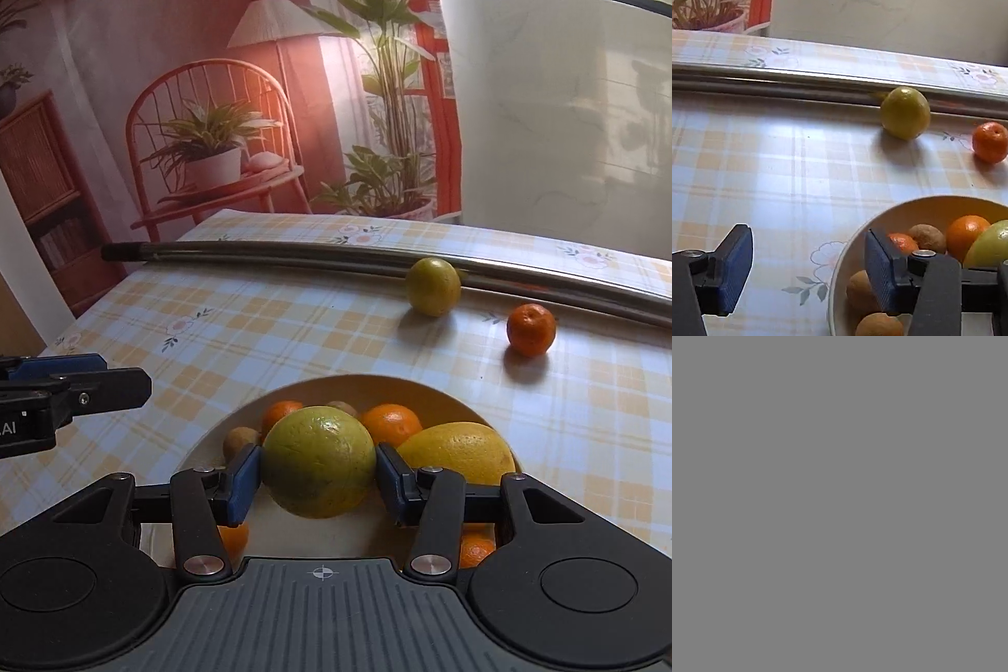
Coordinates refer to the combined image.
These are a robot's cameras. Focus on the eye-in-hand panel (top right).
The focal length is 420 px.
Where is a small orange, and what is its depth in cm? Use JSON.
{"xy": [991, 142], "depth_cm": 36.0}
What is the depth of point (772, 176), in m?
0.326
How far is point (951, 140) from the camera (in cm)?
39.7
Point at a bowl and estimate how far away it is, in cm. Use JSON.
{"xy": [925, 204], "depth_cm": 28.4}
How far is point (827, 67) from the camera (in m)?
0.486
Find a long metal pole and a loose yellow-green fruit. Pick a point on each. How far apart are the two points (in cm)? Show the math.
Long metal pole: pixel (759, 82), depth ~ 39.9 cm
Loose yellow-green fruit: pixel (904, 112), depth ~ 36.7 cm
Difference across the image ~ 13.7 cm
Depth difference = 39.9 - 36.7 = 3.2 cm
Distance = sqrt(difference across the image**2 + depth difference**2) = sqrt(13.7**2 + 3.2**2) = 14.1 cm
